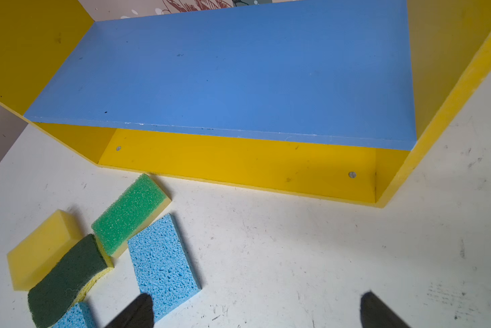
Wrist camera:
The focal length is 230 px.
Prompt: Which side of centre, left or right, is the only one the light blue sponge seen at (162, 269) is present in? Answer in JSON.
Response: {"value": "left"}

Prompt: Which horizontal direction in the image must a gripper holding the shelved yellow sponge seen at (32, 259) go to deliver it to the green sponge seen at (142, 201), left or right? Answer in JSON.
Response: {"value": "right"}

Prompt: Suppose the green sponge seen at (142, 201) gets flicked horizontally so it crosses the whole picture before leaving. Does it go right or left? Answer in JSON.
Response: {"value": "right"}

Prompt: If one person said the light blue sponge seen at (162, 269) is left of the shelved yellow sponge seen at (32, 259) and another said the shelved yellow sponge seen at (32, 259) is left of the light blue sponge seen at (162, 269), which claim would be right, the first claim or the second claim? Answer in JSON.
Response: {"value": "the second claim"}

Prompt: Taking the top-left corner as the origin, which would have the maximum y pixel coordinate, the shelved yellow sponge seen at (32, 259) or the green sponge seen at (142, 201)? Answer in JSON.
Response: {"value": "the shelved yellow sponge"}

